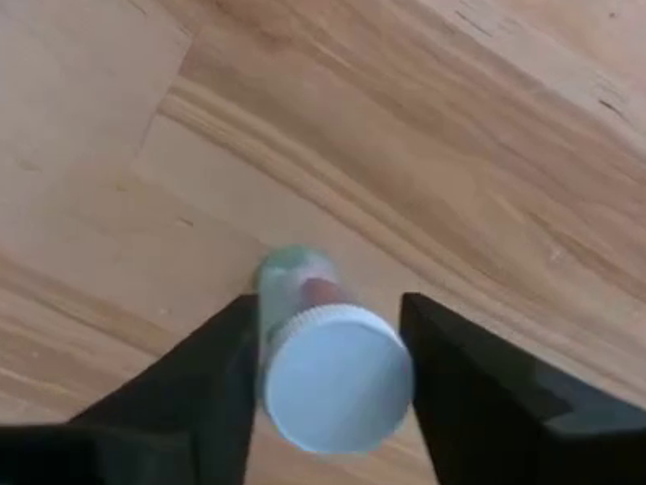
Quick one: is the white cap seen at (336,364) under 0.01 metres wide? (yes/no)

No.

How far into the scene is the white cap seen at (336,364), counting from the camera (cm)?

8.9 centimetres.

